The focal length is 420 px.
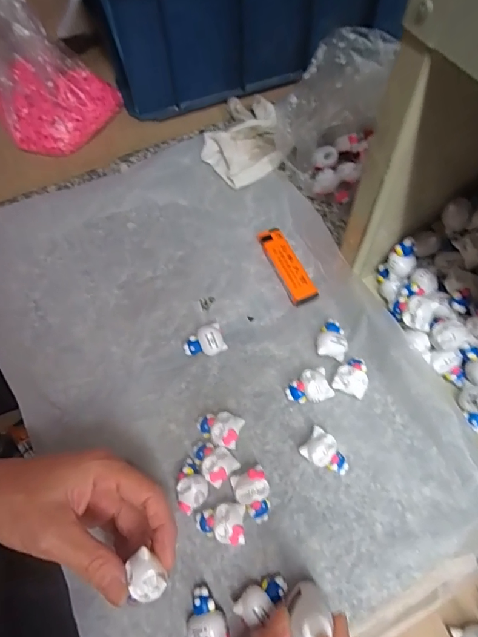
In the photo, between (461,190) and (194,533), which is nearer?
(194,533)

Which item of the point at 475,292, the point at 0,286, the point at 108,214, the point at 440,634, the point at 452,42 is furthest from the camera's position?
the point at 108,214

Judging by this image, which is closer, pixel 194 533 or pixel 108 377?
pixel 194 533

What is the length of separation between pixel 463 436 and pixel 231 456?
0.571 feet

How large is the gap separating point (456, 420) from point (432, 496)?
0.192 feet

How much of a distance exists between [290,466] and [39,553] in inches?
6.91

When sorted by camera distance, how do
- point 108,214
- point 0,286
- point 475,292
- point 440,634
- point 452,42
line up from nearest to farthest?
point 452,42 < point 440,634 < point 475,292 < point 0,286 < point 108,214

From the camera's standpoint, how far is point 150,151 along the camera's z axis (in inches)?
18.51

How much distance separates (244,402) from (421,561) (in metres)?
0.17

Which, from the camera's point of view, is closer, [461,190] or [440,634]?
[440,634]

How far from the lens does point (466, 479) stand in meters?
0.30

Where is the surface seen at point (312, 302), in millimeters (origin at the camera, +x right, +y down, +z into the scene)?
(66, -14, 377)

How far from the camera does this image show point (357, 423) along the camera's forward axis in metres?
0.33

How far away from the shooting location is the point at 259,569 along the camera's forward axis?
11.29 inches

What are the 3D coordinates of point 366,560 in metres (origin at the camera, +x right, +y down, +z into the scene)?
(0.088, 0.168, 0.288)

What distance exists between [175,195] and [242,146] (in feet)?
0.28

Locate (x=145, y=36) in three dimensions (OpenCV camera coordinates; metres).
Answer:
(-0.099, -0.298, 0.446)

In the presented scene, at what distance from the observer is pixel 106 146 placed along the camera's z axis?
1.577 ft

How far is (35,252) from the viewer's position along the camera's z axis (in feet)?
1.33

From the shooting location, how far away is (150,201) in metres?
0.43

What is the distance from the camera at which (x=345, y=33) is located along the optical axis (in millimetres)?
313

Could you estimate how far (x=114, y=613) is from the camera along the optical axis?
0.28 m

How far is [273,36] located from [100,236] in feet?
1.03
